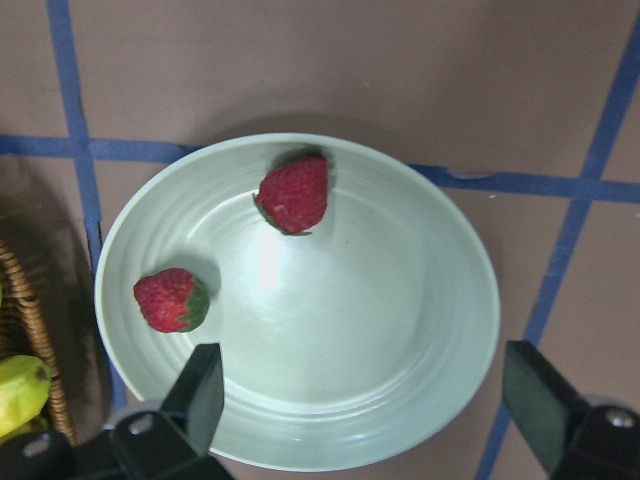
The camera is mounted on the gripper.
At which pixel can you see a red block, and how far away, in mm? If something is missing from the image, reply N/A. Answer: N/A
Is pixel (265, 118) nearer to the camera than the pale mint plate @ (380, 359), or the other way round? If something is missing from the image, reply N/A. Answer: pixel (265, 118)
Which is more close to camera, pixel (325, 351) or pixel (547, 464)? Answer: pixel (547, 464)
